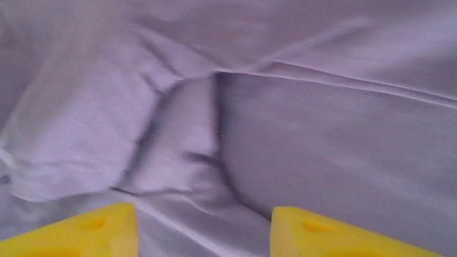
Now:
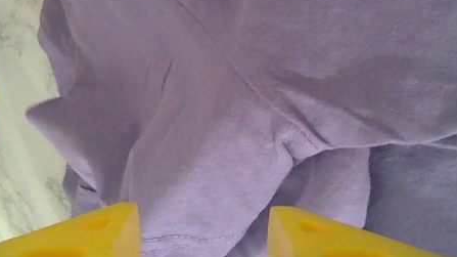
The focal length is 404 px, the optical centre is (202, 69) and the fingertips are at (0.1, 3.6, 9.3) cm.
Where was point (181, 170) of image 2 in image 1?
[67, 103]
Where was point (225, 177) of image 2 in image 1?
[103, 108]
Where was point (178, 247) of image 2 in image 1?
[70, 172]
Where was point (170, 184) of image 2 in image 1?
[59, 116]
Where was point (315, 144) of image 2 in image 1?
[169, 76]
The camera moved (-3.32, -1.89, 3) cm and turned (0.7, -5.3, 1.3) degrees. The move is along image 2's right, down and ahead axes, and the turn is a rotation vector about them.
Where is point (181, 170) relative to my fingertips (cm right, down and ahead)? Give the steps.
Same point in image 1: (67, 103)
Lens distortion: small
Corrected for the turn = (67, 103) rotated by (-0.7, 5.3, -1.3) degrees = (108, 110)
Parallax in x = 108 - 181 = -73 px
Pixels from centre = 108 - 202 = -94 px
Depth = (focal length * move right - pixels from centre * move ahead) / parallax = (404 * (-3.32) - (-94) * 3) / (-73) = (-1341.28 - (-282)) / (-73) = -1059.28 / (-73) = 14.5 cm
Right of the camera = (x - centre x) * depth / focal length = (181 - 202) * 14.5 / 404 = -0.8 cm
Down from the camera = (y - centre y) * depth / focal length = (170 - 69) * 14.5 / 404 = 3.6 cm
From the fingertips = (right, down, depth) - fingertips = (-0.8, 3.6, 14.5) - (0.1, 3.6, 9.3) = (-0.9, 0.0, 5.2) cm
Would closing now pinch that exact spot? no
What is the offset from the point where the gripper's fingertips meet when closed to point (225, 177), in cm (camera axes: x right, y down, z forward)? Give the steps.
Same point in image 1: (103, 108)
Lens distortion: small
Corrected for the turn = (103, 108) rotated by (-0.7, 5.3, -1.3) degrees = (143, 114)
Parallax in x = 143 - 225 = -82 px
Pixels from centre = 143 - 202 = -59 px
Depth = (focal length * move right - pixels from centre * move ahead) / parallax = (404 * (-3.32) - (-59) * 3) / (-82) = (-1341.28 - (-177)) / (-82) = -1164.28 / (-82) = 14.2 cm
Right of the camera = (x - centre x) * depth / focal length = (225 - 202) * 14.2 / 404 = 0.8 cm
Down from the camera = (y - centre y) * depth / focal length = (177 - 69) * 14.2 / 404 = 3.8 cm
From the fingertips = (right, down, depth) - fingertips = (0.8, 3.8, 14.2) - (0.1, 3.6, 9.3) = (0.7, 0.2, 4.9) cm
Would closing now pinch that exact spot? no
